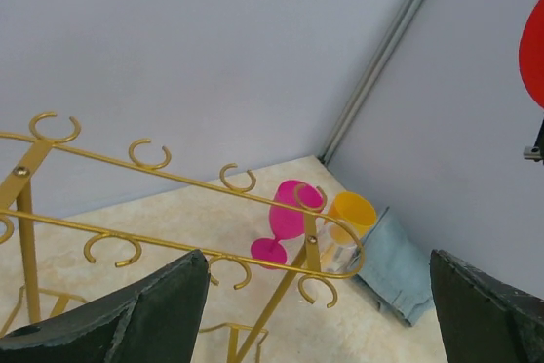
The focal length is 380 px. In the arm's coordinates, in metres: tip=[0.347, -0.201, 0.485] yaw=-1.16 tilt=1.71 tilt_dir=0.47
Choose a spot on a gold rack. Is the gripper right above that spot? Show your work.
Gold rack: at (16, 192)
Spot straight below the gripper: below the image
Error right in the image ≈ -0.178 m
Error up in the image ≈ 0.100 m
Image right, in the arm's axes = (cos(yaw), sin(yaw)) = (cos(-1.16), sin(-1.16)) = (0.399, -0.917)
Image up, in the arm's axes = (-sin(yaw), cos(yaw)) = (0.917, 0.399)
Move = error right * image right + error up * image up = -0.178 * (0.399, -0.917) + 0.100 * (0.917, 0.399) = (0.021, 0.203) m
Target = tip + move = (0.347, -0.201) + (0.021, 0.203) = (0.368, 0.002) m
Distance to move = sqrt(0.021^2 + 0.203^2) = 0.204 m
Lined up (within 0.02 m)? 0.204 >= 0.02, so no
